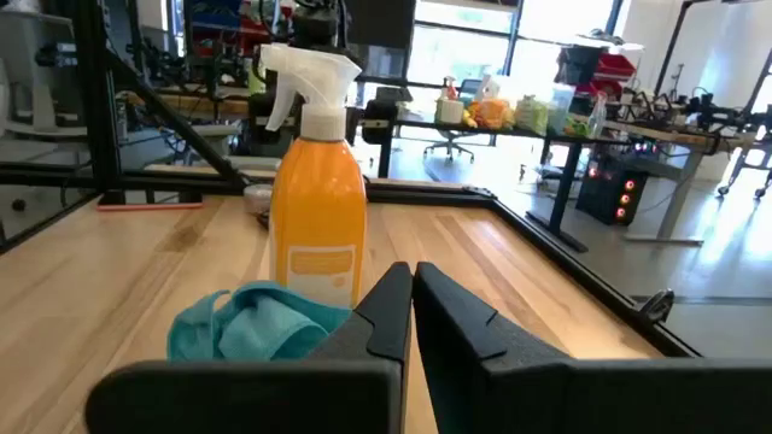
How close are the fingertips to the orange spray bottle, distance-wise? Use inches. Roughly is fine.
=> 6
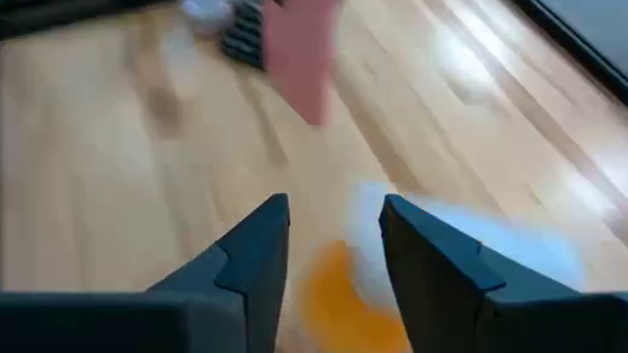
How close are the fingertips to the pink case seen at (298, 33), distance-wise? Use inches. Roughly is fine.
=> 7
